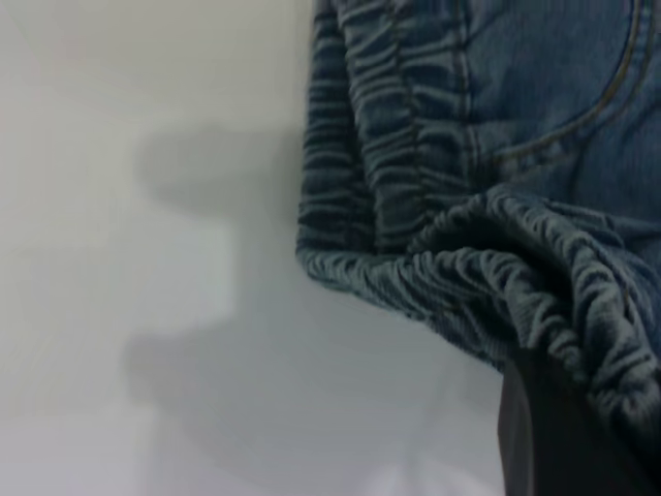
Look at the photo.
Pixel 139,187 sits 228 millimetres from the camera.
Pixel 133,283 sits 229 millimetres from the camera.
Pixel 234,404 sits 231 millimetres from the camera.
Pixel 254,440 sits 233 millimetres from the camera.
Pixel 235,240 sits 233 millimetres from the camera.
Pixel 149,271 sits 229 millimetres from the camera.
